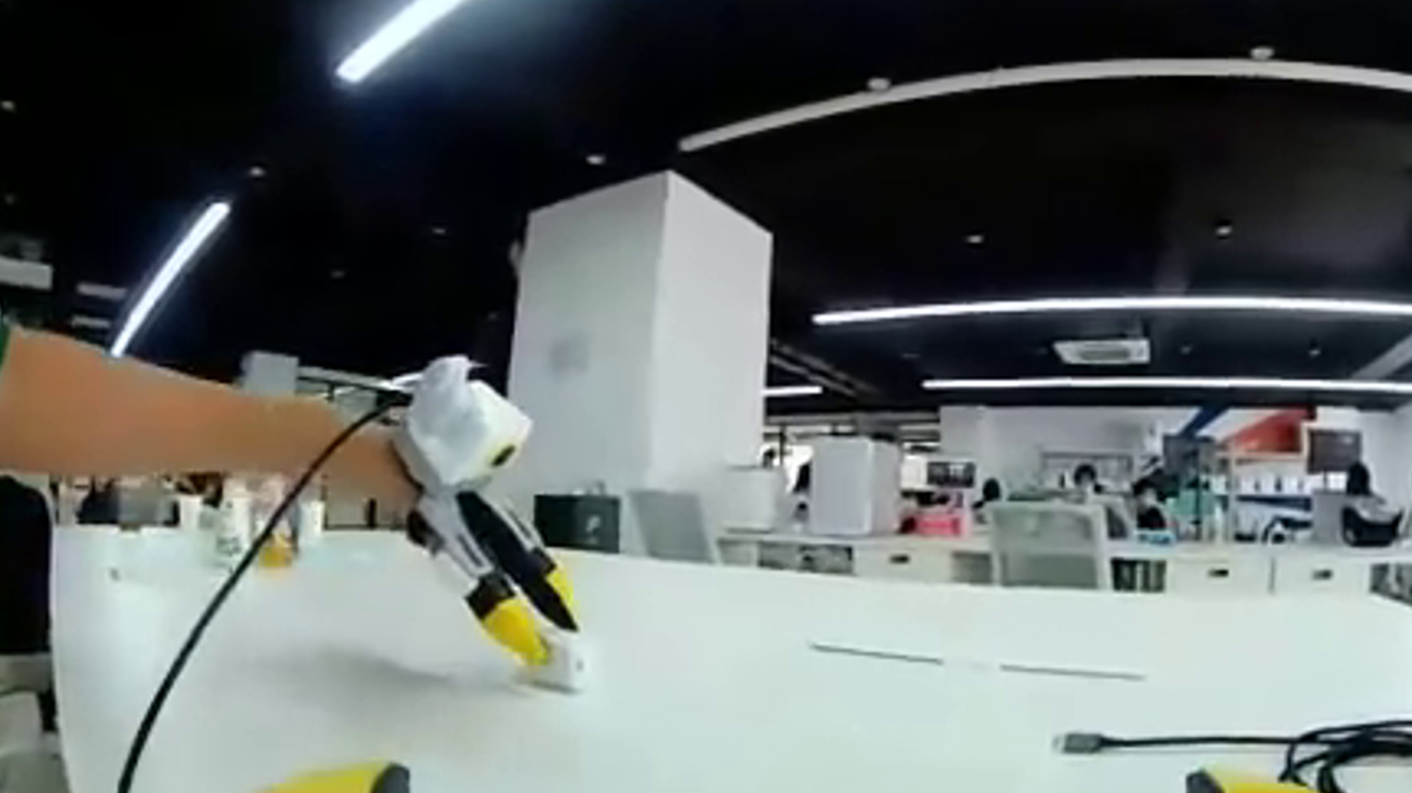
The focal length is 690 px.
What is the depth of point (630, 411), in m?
3.188
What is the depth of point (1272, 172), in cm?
274.8
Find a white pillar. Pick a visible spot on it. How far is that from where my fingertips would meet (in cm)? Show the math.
Where the fingertips would meet: at (855, 763), depth ≈ 12.8 cm
White pillar: at (643, 280), depth ≈ 323.1 cm
Ahead = object depth - fingertip depth = 323.1 - 12.8 = 310.3 cm
Right of the fingertips ≈ -76.4 cm
Down from the fingertips ≈ -104.1 cm
Total distance = √(ahead² + right² + down²) = √(310.3² + (-76.4)² + (-104.1)²) = 336.1 cm
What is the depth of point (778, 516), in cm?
302.0
